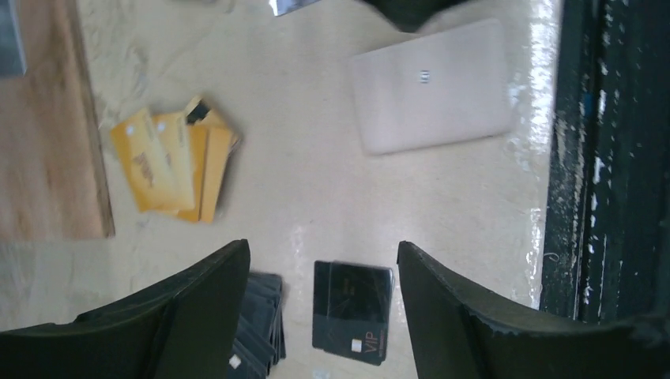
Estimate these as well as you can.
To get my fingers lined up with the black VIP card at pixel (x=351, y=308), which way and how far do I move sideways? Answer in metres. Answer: 0.018 metres to the right.
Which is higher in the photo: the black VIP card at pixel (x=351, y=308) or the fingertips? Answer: In the photo, the fingertips appear higher than the black VIP card at pixel (x=351, y=308).
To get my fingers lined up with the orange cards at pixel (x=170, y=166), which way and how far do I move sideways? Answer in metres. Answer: 0.143 metres to the left.
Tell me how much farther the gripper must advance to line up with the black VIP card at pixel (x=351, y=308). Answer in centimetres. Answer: 4.2 centimetres along the approach axis.
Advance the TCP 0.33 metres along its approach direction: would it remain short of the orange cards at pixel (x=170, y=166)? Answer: no
